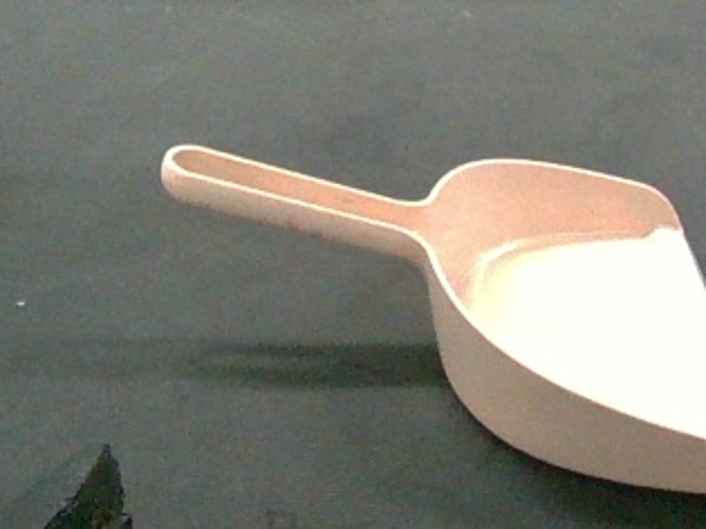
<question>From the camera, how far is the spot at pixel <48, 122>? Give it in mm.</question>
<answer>around 759 mm</answer>
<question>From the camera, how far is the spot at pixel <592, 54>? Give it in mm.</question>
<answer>around 882 mm</answer>
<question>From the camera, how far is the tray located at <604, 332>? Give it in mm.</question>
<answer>around 456 mm</answer>
